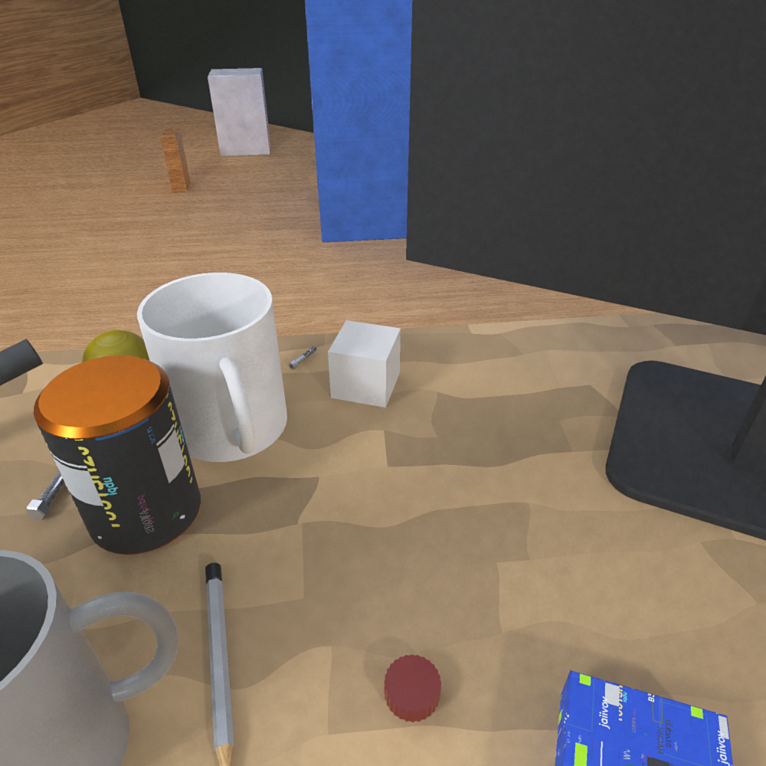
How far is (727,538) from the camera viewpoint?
0.405m

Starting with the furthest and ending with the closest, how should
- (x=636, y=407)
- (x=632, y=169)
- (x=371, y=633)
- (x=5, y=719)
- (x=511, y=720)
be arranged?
1. (x=636, y=407)
2. (x=632, y=169)
3. (x=371, y=633)
4. (x=511, y=720)
5. (x=5, y=719)

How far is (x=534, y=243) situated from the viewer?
437mm

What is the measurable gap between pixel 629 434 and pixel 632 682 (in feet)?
0.630

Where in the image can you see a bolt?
(301, 358)

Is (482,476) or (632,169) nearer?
(632,169)

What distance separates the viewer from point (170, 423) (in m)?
0.363

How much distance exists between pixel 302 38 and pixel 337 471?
10.294 feet

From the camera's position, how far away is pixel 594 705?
295 mm

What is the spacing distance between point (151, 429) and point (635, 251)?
32.8 cm

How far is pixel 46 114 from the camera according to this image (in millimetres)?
3413

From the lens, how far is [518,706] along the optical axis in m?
0.320

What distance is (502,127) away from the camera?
401 mm

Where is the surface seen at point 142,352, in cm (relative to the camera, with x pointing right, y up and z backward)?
(-19.5, 2.5, -49.6)

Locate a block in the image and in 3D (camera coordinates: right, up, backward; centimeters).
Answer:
(364, 363), at (-1.4, 1.6, -48.6)

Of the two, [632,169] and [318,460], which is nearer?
[632,169]

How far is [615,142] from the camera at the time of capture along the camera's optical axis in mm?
378

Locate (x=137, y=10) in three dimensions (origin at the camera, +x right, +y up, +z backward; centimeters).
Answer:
(-140.3, 213.0, -349.9)

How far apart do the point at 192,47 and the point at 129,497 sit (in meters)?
3.742
